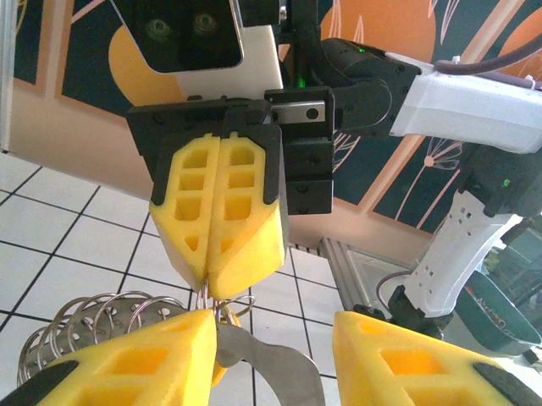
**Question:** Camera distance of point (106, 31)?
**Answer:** 56.4 cm.

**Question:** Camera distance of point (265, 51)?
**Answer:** 14.7 cm.

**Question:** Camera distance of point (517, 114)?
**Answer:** 29.7 cm.

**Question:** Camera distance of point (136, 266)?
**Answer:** 51.2 cm.

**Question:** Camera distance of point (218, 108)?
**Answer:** 15.6 cm.

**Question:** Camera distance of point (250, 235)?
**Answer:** 11.8 cm.

